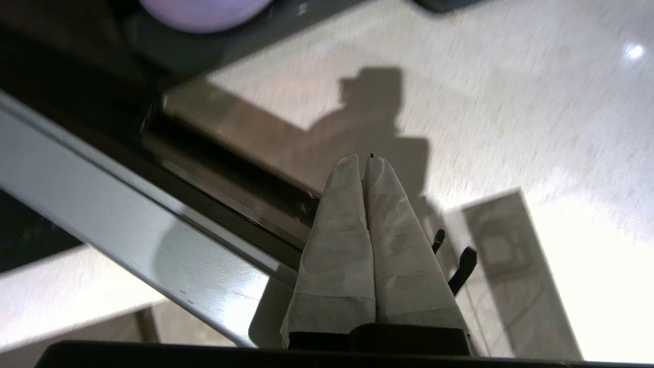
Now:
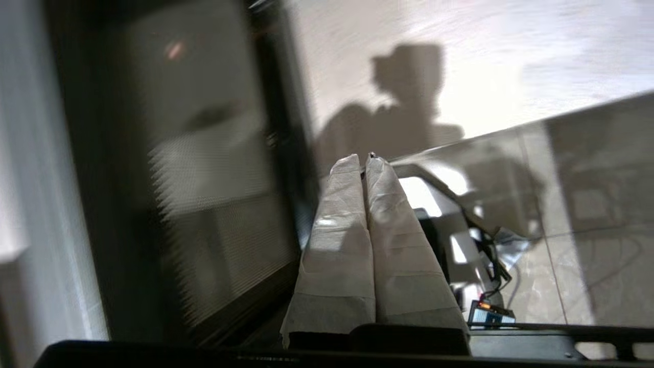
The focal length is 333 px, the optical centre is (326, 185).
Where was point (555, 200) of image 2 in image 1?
hidden
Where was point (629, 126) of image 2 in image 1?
hidden
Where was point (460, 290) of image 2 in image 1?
hidden
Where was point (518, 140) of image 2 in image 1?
hidden
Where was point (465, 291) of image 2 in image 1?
hidden
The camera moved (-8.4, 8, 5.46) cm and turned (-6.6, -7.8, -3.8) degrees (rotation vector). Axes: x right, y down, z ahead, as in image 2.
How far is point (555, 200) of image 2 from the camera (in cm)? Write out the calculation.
Same point in image 1: hidden, so can't triangulate
Depth by eye ≈ 102.6 cm
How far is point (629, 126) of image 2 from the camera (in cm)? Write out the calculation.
Same point in image 1: hidden, so can't triangulate
Depth by eye ≈ 94.2 cm
